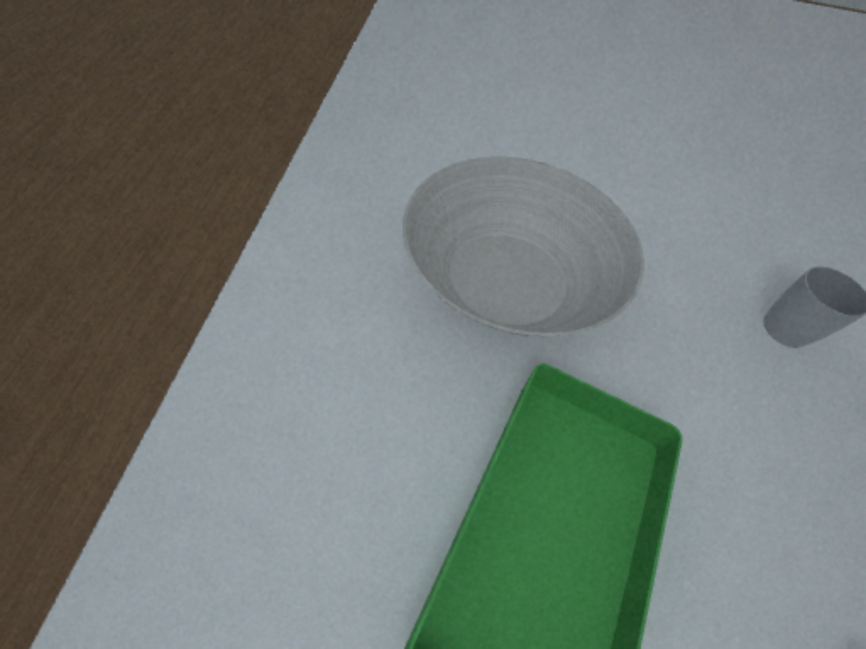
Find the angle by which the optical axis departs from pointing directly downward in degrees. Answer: 34
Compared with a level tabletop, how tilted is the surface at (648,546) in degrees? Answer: 90
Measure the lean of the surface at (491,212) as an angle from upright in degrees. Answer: 41
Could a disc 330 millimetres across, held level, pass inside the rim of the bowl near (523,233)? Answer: no
